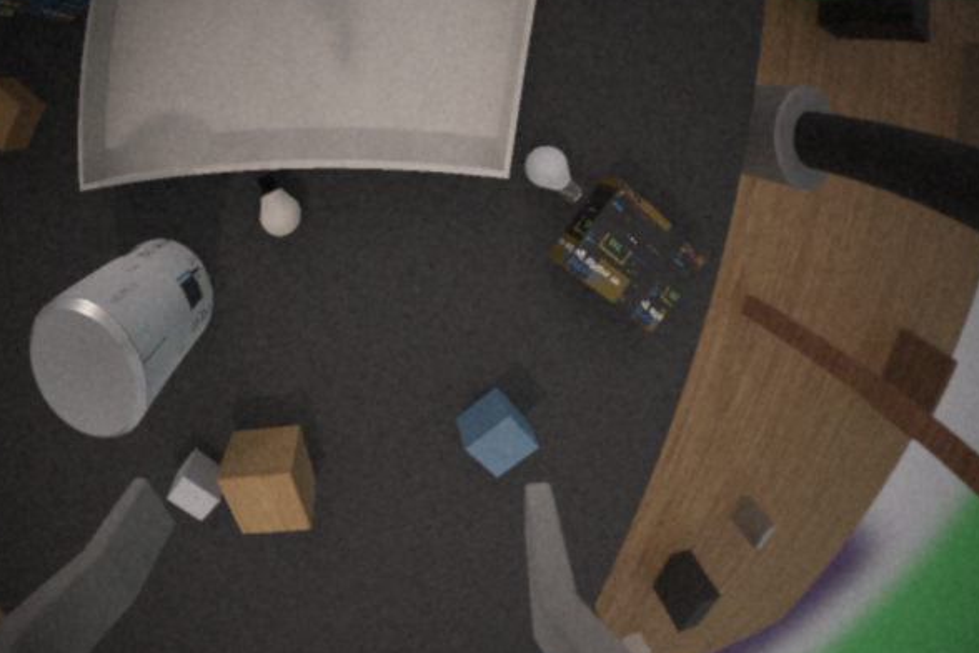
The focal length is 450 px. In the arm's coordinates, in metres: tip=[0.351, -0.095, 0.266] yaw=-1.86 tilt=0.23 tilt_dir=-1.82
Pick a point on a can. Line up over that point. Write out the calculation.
Can: pixel (120, 335)
Where the gripper would land: (350, 272)
Gap right in the image ≈ -0.094 m
Gap up in the image ≈ 0.026 m, after correcting for the viewing angle (in raw pixels, the point is below the landing spot)
Image right, in the arm's axes = (cos(yaw), sin(yaw)) = (cos(-1.86), sin(-1.86)) = (-0.285, -0.958)
Image up, in the arm's axes = (-sin(yaw), cos(yaw)) = (0.958, -0.285)
Move = gap right × image right + gap up × image up = -0.094 × (-0.285, -0.958) + 0.026 × (0.958, -0.285) = (0.052, 0.083) m
Goal = tip + move = (0.351, -0.095) + (0.052, 0.083) = (0.403, -0.012) m
Length of the move = √(0.052² + 0.083²) = 0.098 m
Lined up to begin with (within 0.02 m)? 0.098 ≥ 0.02, so no
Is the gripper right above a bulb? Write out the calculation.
Bulb: pixel (277, 207)
Where the gripper would land: (350, 272)
Gap right in the image ≈ -0.032 m
Gap up in the image ≈ 0.052 m
Image right, in the arm's axes = (cos(yaw), sin(yaw)) = (cos(-1.86), sin(-1.86)) = (-0.285, -0.958)
Image up, in the arm's axes = (-sin(yaw), cos(yaw)) = (0.958, -0.285)
Move = gap right × image right + gap up × image up = -0.032 × (-0.285, -0.958) + 0.052 × (0.958, -0.285) = (0.059, 0.016) m
Goal = tip + move = (0.351, -0.095) + (0.059, 0.016) = (0.410, -0.079) m
Length of the move = √(0.059² + 0.016²) = 0.061 m
Lined up (within 0.02 m)? 0.061 ≥ 0.02, so no
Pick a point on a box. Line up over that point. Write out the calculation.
Box: pixel (628, 252)
Where the gripper would land: (350, 272)
Gap right in the image ≈ 0.174 m
Gap up in the image ≈ 0.001 m
Image right, in the arm's axes = (cos(yaw), sin(yaw)) = (cos(-1.86), sin(-1.86)) = (-0.285, -0.958)
Image up, in the arm's axes = (-sin(yaw), cos(yaw)) = (0.958, -0.285)
Move = gap right × image right + gap up × image up = 0.174 × (-0.285, -0.958) + 0.001 × (0.958, -0.285) = (-0.049, -0.167) m
Goal = tip + move = (0.351, -0.095) + (-0.049, -0.167) = (0.302, -0.262) m
Length of the move = √((-0.049)² + (-0.167)²) = 0.174 m
Lined up to begin with (within 0.02 m)? 0.174 ≥ 0.02, so no
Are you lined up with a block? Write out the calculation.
Block: pixel (268, 480)
Where the gripper would land: (350, 272)
Gap right in the image ≈ -0.078 m
Gap up in the image ≈ -0.107 m
Image right, in the arm's axes = (cos(yaw), sin(yaw)) = (cos(-1.86), sin(-1.86)) = (-0.285, -0.958)
Image up, in the arm's axes = (-sin(yaw), cos(yaw)) = (0.958, -0.285)
Move = gap right × image right + gap up × image up = -0.078 × (-0.285, -0.958) + (-0.107) × (0.958, -0.285) = (-0.080, 0.105) m
Goal = tip + move = (0.351, -0.095) + (-0.080, 0.105) = (0.271, 0.010) m
Length of the move = √((-0.080)² + 0.105²) = 0.132 m
Lined up (within 0.02 m)? 0.132 ≥ 0.02, so no
